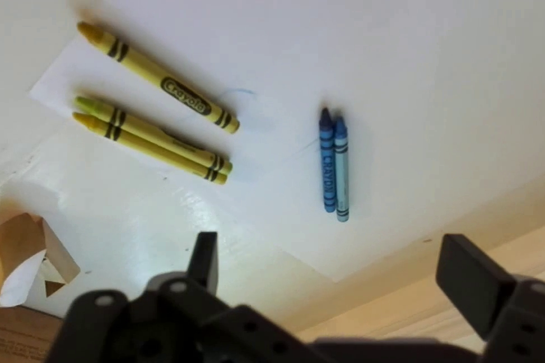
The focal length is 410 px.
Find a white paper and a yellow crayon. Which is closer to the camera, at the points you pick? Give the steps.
White paper: at (448, 112), depth: about 24.0 cm
Yellow crayon: at (157, 75), depth: about 19.1 cm
Depths: 19.1 < 24.0
Closer to the camera: yellow crayon
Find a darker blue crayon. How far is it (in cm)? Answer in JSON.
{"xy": [327, 168], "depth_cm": 25.1}
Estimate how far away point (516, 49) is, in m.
0.214
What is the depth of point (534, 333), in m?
0.089
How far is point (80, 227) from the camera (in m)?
0.273
